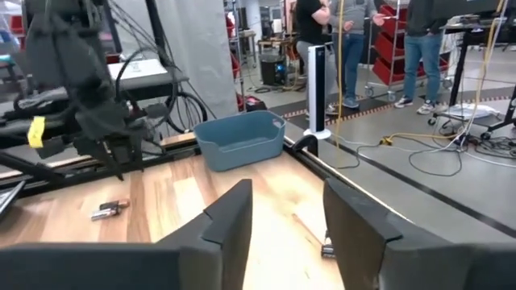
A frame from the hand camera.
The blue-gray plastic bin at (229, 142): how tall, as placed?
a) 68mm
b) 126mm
a) 68mm
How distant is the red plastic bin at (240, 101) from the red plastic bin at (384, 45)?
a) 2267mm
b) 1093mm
a) 2267mm
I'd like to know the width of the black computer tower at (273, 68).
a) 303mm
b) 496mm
b) 496mm
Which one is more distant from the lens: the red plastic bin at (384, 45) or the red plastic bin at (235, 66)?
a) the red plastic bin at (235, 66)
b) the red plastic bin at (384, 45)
b) the red plastic bin at (384, 45)
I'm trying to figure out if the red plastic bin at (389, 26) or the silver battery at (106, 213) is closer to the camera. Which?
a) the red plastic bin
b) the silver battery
b) the silver battery
